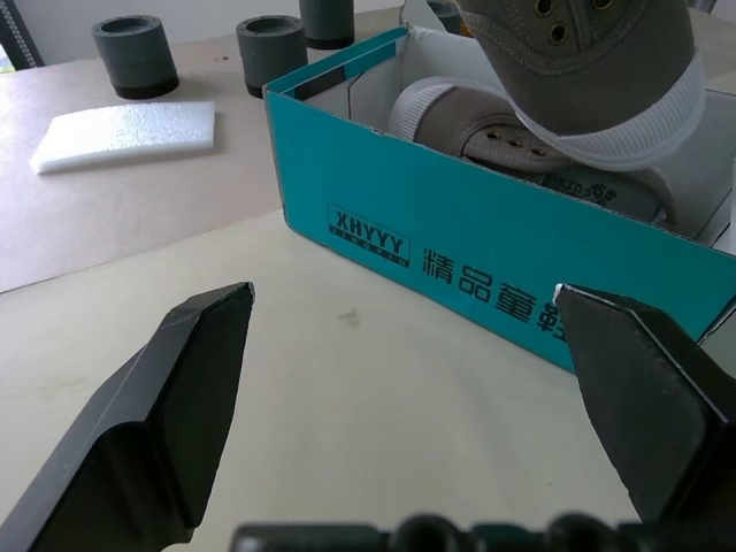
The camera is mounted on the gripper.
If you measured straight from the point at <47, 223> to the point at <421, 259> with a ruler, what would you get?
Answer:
9.8 in
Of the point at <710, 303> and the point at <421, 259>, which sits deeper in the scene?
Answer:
the point at <421, 259>
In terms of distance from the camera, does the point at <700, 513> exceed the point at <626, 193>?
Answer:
no
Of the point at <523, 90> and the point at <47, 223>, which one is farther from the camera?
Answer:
the point at <47, 223>
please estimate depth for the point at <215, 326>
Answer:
3.2 in
